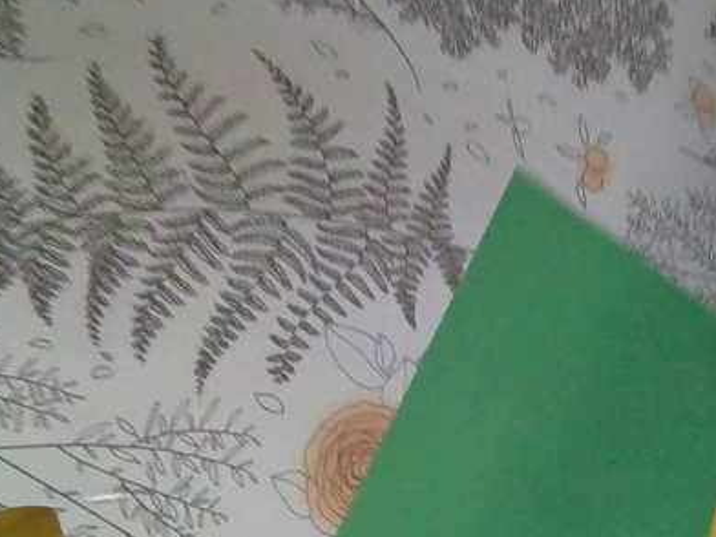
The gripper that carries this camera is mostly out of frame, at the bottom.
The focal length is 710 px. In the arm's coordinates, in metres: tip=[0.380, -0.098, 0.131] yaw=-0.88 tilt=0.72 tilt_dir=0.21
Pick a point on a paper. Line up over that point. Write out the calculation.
Paper: at (587, 457)
Spot straight below the gripper: (230, 466)
Gap right in the picture ≈ 0.120 m
Gap up in the picture ≈ -0.003 m
Picture right, in the arm's axes = (cos(yaw), sin(yaw)) = (cos(-0.88), sin(-0.88)) = (0.637, -0.771)
Picture up, in the arm's axes = (-sin(yaw), cos(yaw)) = (0.771, 0.637)
Move = gap right × picture right + gap up × picture up = 0.120 × (0.637, -0.771) + (-0.003) × (0.771, 0.637) = (0.074, -0.094) m
Goal = tip + move = (0.380, -0.098) + (0.074, -0.094) = (0.454, -0.192) m
Distance to move = √(0.074² + (-0.094)²) = 0.120 m
Lined up before the move (within 0.02 m)? 0.120 ≥ 0.02, so no
